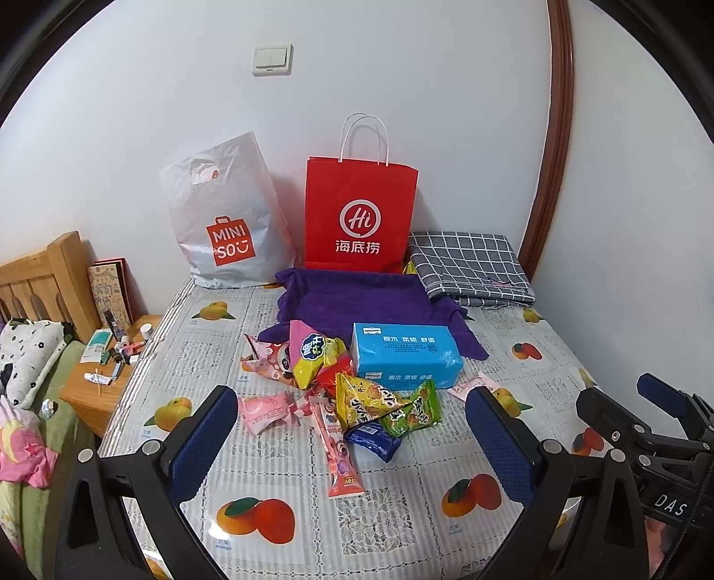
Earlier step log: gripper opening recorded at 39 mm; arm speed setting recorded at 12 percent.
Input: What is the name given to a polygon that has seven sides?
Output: A heptagon
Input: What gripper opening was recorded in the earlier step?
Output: The recorded gripper opening was 39 mm.
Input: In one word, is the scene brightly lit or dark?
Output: Bright
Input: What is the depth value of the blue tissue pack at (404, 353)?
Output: I'd say 368 mm.
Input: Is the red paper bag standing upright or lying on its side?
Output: Standing upright
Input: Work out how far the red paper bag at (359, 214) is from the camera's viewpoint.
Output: Depth: 539 mm.
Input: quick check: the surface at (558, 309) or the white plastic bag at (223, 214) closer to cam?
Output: Pretty sure it's the white plastic bag at (223, 214).
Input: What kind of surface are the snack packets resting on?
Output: They are resting on a table covered with a fruit-patterned tablecloth.
